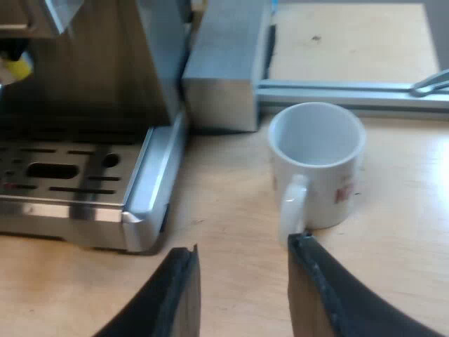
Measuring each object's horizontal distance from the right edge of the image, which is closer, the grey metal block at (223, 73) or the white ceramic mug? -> the white ceramic mug
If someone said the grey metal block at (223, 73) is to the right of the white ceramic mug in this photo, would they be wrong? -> yes
